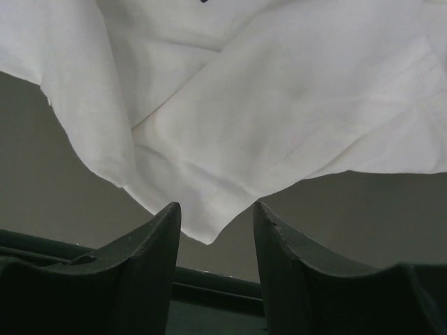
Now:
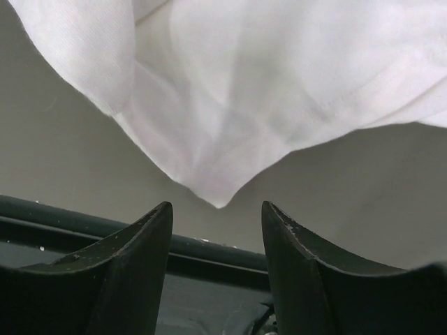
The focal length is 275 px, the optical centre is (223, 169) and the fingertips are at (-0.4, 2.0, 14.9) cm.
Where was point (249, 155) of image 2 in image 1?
[226, 204]
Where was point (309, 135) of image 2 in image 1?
[267, 187]
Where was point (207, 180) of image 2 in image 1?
[196, 224]
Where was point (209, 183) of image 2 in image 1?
[198, 226]
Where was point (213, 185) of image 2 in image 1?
[201, 228]
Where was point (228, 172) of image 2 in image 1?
[212, 217]
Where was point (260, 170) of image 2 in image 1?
[236, 214]
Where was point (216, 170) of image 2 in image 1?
[203, 217]
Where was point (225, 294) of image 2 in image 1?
[227, 320]
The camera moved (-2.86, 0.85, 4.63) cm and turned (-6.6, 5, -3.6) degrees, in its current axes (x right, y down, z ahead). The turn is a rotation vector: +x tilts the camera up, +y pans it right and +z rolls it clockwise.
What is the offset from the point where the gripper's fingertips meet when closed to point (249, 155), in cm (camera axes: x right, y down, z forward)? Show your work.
Same point in image 1: (226, 204)
Lens distortion: small
Without the rotation = (226, 204) rotated by (6.6, -5, 3.6) degrees = (201, 172)
Parallax in x = 201 - 249 = -48 px
Pixels from centre = 201 - 223 = -22 px
Depth = (focal length · move right - pixels from centre · move ahead) / parallax = (275 · (-2.86) - (-22) · 4.63) / (-48) = (-786.5 - (-101.86)) / (-48) = -684.64 / (-48) = 14.3 cm
Right of the camera = (x - centre x) · depth / focal length = (249 - 223) · 14.3 / 275 = 1.4 cm
Down from the camera = (y - centre y) · depth / focal length = (155 - 169) · 14.3 / 275 = -0.7 cm
Offset = (right, down, depth) - fingertips = (1.4, -0.7, 14.3) - (-0.4, 2.0, 14.9) = (1.8, -2.7, -0.6) cm
Between the fingers? no
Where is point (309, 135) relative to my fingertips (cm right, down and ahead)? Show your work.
Same point in image 1: (267, 187)
Lens distortion: small
Without the rotation = (267, 187) rotated by (6.6, -5, 3.6) degrees = (242, 157)
Parallax in x = 242 - 309 = -67 px
Pixels from centre = 242 - 223 = 19 px
Depth = (focal length · move right - pixels from centre · move ahead) / parallax = (275 · (-2.86) - 19 · 4.63) / (-67) = (-786.5 - 87.97) / (-67) = -874.47 / (-67) = 13.1 cm
Right of the camera = (x - centre x) · depth / focal length = (309 - 223) · 13.1 / 275 = 4.1 cm
Down from the camera = (y - centre y) · depth / focal length = (135 - 169) · 13.1 / 275 = -1.6 cm
Offset = (right, down, depth) - fingertips = (4.1, -1.6, 13.1) - (-0.4, 2.0, 14.9) = (4.5, -3.6, -1.8) cm
Between the fingers? no
